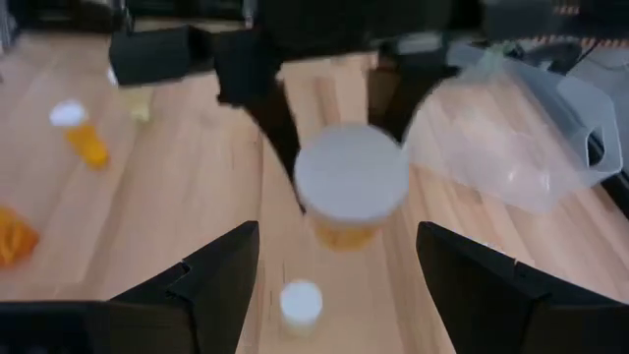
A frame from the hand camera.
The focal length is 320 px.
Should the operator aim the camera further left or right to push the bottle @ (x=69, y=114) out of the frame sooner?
right

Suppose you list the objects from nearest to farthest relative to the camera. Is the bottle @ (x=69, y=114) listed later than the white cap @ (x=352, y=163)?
yes

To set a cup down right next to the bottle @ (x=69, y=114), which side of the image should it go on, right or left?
left

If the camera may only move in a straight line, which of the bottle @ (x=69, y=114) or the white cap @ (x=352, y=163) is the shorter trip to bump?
the white cap

